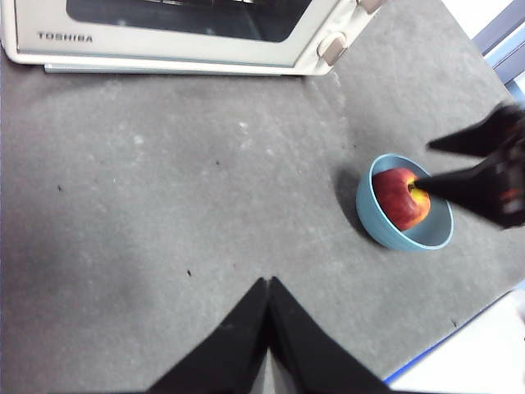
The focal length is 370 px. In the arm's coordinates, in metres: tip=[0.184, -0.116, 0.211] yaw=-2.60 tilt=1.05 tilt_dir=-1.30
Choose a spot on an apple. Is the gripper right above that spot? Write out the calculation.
Apple: at (405, 204)
Going straight down, the gripper lands at: (153, 388)
Error right in the image ≈ 0.230 m
Error up in the image ≈ 0.188 m
Image right, in the arm's axes = (cos(yaw), sin(yaw)) = (cos(-2.60), sin(-2.60)) = (-0.857, -0.516)
Image up, in the arm's axes = (-sin(yaw), cos(yaw)) = (0.516, -0.857)
Move = error right * image right + error up * image up = 0.230 * (-0.857, -0.516) + 0.188 * (0.516, -0.857) = (-0.100, -0.280) m
New position = tip + move = (0.184, -0.116) + (-0.100, -0.280) = (0.084, -0.396) m
Distance to move = sqrt((-0.100)^2 + (-0.280)^2) = 0.297 m
Lined up (within 0.02 m)? 0.297 >= 0.02, so no
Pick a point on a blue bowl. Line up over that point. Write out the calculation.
Blue bowl: at (431, 234)
Going straight down, the gripper lands at: (153, 388)
Error right in the image ≈ 0.289 m
Error up in the image ≈ 0.180 m
Image right, in the arm's axes = (cos(yaw), sin(yaw)) = (cos(-2.60), sin(-2.60)) = (-0.857, -0.516)
Image up, in the arm's axes = (-sin(yaw), cos(yaw)) = (0.516, -0.857)
Move = error right * image right + error up * image up = 0.289 * (-0.857, -0.516) + 0.180 * (0.516, -0.857) = (-0.155, -0.303) m
New position = tip + move = (0.184, -0.116) + (-0.155, -0.303) = (0.029, -0.419) m
Distance to move = sqrt((-0.155)^2 + (-0.303)^2) = 0.340 m
Already lined up (within 0.02 m)? 0.340 >= 0.02, so no
